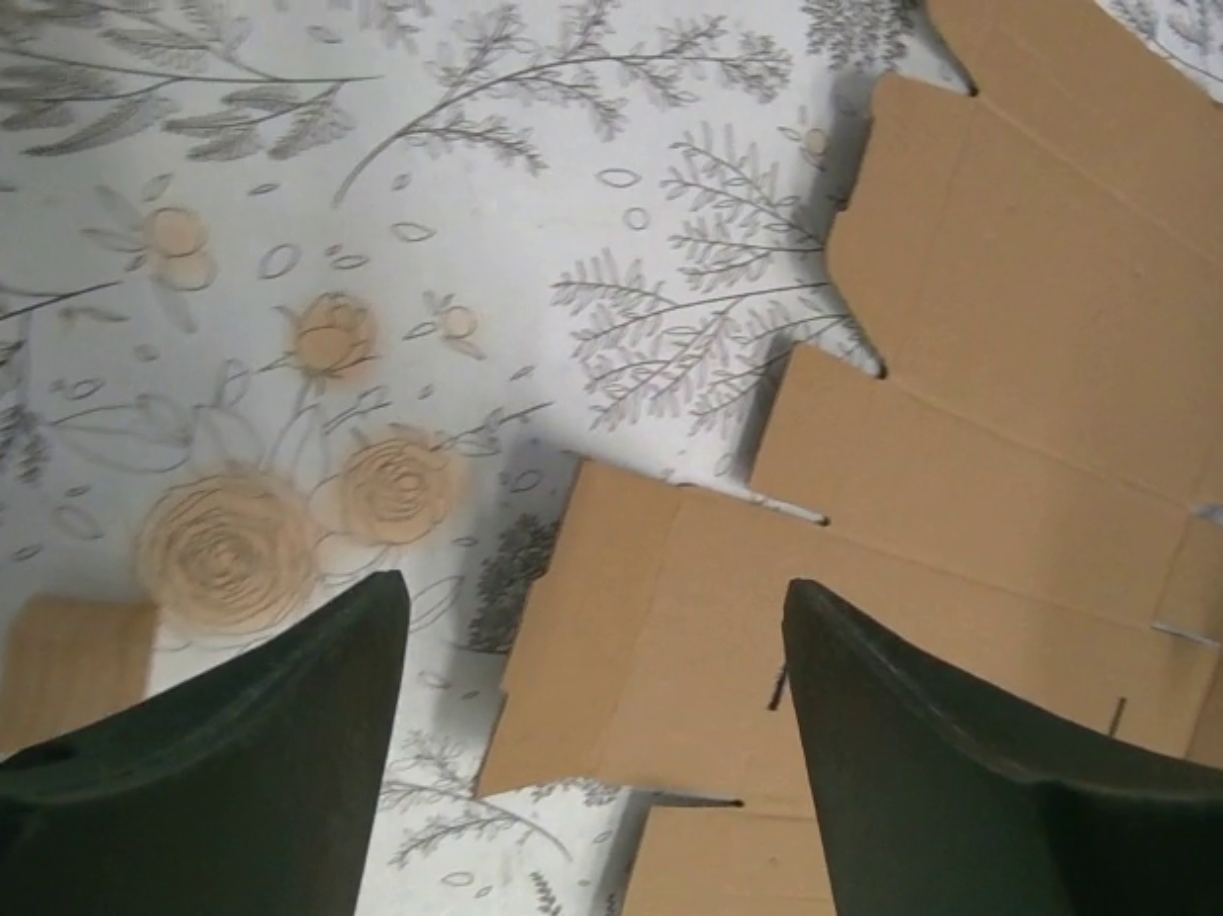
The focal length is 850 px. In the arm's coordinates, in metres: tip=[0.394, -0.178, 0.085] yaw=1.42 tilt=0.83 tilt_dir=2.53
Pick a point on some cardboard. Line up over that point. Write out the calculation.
Cardboard: at (1081, 226)
Spot straight below the gripper: (471, 517)
Offset right in the picture: about 0.214 m
Offset up in the picture: about 0.086 m
Picture right, in the arm's axes = (cos(yaw), sin(yaw)) = (cos(1.42), sin(1.42)) = (0.150, 0.989)
Picture up, in the arm's axes = (-sin(yaw), cos(yaw)) = (-0.989, 0.150)
Move = offset right * picture right + offset up * picture up = 0.214 * (0.150, 0.989) + 0.086 * (-0.989, 0.150) = (-0.053, 0.225) m
Goal = tip + move = (0.394, -0.178) + (-0.053, 0.225) = (0.341, 0.047) m
Distance to move = sqrt((-0.053)^2 + 0.225^2) = 0.231 m
Lined up before moving (within 0.02 m)? 0.231 >= 0.02, so no
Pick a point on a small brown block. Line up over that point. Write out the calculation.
Small brown block: at (80, 641)
Spot straight below the gripper: (471, 517)
Offset right in the picture: about -0.085 m
Offset up in the picture: about -0.014 m
Picture right, in the arm's axes = (cos(yaw), sin(yaw)) = (cos(1.42), sin(1.42)) = (0.150, 0.989)
Picture up, in the arm's axes = (-sin(yaw), cos(yaw)) = (-0.989, 0.150)
Move = offset right * picture right + offset up * picture up = -0.085 * (0.150, 0.989) + (-0.014) * (-0.989, 0.150) = (0.001, -0.086) m
Goal = tip + move = (0.394, -0.178) + (0.001, -0.086) = (0.395, -0.264) m
Distance to move = sqrt(0.001^2 + (-0.086)^2) = 0.086 m
Lined up before moving (within 0.02 m)? 0.086 >= 0.02, so no
